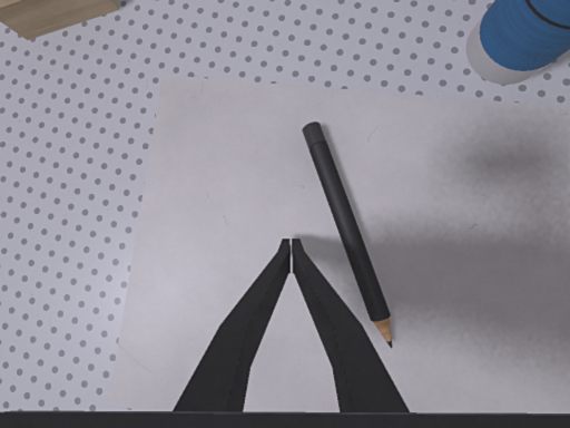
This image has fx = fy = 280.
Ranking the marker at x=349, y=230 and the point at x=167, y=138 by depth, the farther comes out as the point at x=167, y=138.
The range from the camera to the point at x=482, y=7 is 19 cm.
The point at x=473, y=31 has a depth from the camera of 18 cm.
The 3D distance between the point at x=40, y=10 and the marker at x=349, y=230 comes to 26 cm.
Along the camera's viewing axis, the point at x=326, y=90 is 19 cm out.
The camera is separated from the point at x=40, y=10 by 20 cm.
